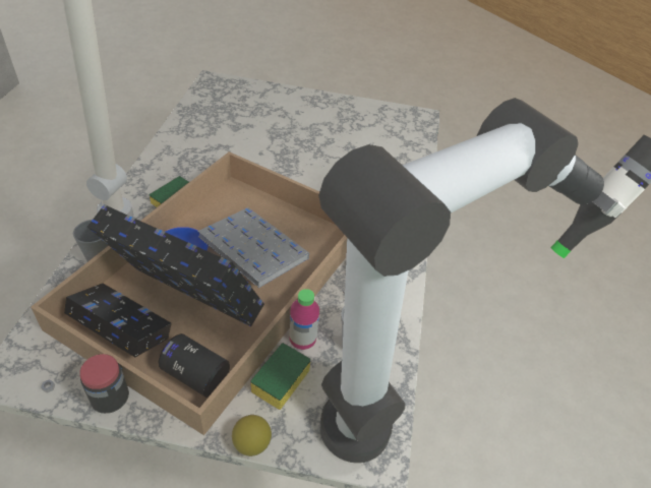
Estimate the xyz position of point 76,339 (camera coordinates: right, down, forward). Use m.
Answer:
(-0.450, 0.172, 1.000)

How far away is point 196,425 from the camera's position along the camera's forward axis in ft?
3.101

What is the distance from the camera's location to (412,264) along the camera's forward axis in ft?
1.926

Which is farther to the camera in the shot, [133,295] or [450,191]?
[133,295]

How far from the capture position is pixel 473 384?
2.033 meters

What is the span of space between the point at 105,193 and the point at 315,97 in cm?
79.7

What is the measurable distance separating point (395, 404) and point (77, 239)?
72.1 cm

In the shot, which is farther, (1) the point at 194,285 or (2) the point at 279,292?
(2) the point at 279,292

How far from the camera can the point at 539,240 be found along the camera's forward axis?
260.9 cm

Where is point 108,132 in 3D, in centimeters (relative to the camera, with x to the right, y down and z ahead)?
(-44.5, -22.8, 113.1)

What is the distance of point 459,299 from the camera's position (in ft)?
7.598

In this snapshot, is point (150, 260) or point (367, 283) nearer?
point (367, 283)

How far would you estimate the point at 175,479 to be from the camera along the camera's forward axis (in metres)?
1.716

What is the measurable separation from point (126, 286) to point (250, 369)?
0.348 metres

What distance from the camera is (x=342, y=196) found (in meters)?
0.561

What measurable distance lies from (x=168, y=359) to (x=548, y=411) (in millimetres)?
1524

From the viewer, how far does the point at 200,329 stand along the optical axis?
1.107m
